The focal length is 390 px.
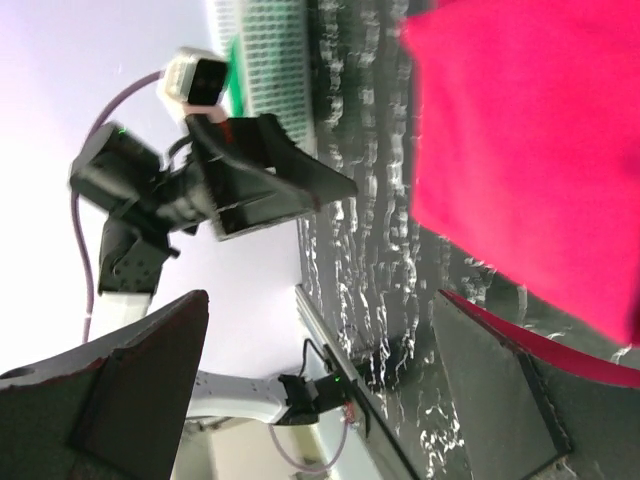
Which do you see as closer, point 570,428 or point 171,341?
point 570,428

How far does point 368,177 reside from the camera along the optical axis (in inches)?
18.88

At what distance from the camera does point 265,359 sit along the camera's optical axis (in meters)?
1.095

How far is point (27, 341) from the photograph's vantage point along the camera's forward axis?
812 mm

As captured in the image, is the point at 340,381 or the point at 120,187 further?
the point at 340,381

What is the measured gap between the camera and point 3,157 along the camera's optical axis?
657mm

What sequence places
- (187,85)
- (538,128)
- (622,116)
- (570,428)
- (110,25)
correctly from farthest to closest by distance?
(110,25)
(187,85)
(538,128)
(622,116)
(570,428)

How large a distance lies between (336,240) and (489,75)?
16.22 inches

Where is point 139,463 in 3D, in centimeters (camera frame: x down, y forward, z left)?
(5.3, 9.4, 4.5)

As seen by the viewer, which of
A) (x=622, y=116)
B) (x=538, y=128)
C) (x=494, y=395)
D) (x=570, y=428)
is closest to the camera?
(x=570, y=428)

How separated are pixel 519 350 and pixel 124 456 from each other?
0.092 metres

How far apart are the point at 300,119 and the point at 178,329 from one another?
1.677 feet

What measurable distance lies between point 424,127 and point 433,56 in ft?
0.174

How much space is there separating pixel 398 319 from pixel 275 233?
0.486 m

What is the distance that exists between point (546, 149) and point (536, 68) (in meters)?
0.047

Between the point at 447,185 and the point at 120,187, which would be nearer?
the point at 447,185

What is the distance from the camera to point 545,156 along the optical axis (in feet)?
0.731

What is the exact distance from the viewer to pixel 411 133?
0.373 meters

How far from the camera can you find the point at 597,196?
203 mm

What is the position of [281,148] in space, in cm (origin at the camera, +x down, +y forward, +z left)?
(-8.9, 36.4, 4.0)

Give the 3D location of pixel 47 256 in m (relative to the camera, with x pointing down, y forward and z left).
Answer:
(0.024, 0.755, 0.539)

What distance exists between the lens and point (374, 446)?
2.229 feet

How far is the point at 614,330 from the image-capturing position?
0.203 metres
